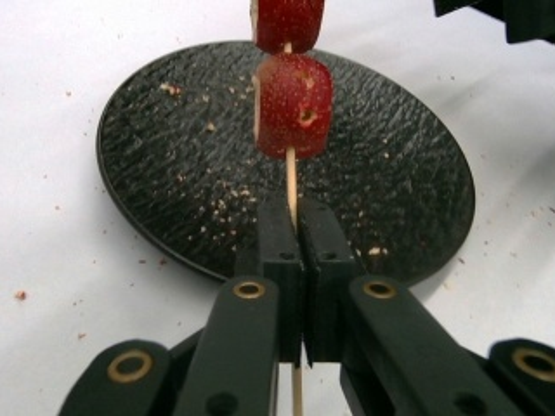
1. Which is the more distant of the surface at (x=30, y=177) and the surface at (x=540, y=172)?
My answer is the surface at (x=540, y=172).
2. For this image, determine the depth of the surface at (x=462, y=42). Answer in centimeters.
Close to 39.9 centimeters.
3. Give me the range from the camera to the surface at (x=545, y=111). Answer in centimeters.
33.2 centimeters, roughly.
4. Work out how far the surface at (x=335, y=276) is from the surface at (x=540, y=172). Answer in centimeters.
Looks like 26.4 centimeters.
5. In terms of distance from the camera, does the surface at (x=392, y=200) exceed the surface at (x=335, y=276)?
Yep.
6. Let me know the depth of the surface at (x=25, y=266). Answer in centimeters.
That's 15.8 centimeters.
